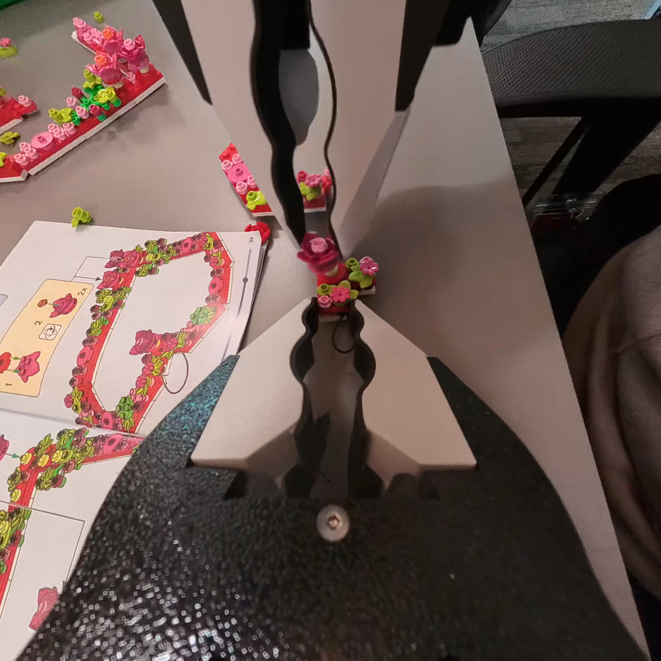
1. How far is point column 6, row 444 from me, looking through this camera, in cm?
Approx. 14.1 cm.
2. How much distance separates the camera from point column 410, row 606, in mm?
Approx. 41 mm.
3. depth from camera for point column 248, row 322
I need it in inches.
Approx. 6.3 in.
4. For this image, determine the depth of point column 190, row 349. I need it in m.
Approx. 0.153 m.
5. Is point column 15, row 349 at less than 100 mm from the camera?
No.
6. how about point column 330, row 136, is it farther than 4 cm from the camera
Yes.
